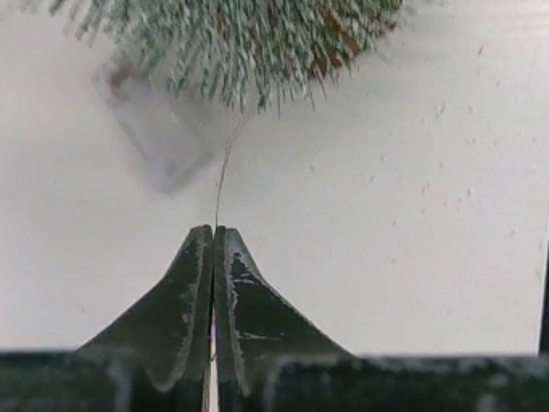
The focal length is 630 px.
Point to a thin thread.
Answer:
(219, 187)

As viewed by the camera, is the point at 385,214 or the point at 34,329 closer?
the point at 385,214

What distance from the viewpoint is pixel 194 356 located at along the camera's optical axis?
76 millimetres

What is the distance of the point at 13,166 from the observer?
0.361 meters

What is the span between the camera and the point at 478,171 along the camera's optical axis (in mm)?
252

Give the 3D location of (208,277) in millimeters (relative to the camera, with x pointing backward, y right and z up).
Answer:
(-109, -11, -12)

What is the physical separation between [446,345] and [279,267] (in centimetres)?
7.6

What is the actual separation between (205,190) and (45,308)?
11.9 cm

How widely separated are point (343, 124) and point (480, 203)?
6.5 centimetres

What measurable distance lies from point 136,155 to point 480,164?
16.9cm

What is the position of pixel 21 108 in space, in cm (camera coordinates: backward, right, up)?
(-36.2, -15.1, 5.8)

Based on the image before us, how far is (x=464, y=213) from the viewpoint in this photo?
0.253 m

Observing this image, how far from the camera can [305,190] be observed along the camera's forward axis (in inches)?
11.12

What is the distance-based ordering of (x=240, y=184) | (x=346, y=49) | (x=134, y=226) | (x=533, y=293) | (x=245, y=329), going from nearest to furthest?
(x=245, y=329)
(x=533, y=293)
(x=346, y=49)
(x=240, y=184)
(x=134, y=226)

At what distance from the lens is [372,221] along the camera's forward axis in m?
0.269

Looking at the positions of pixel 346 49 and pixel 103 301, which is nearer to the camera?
pixel 346 49

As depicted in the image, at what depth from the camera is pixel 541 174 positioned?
0.797 ft

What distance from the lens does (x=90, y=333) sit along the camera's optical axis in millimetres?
328
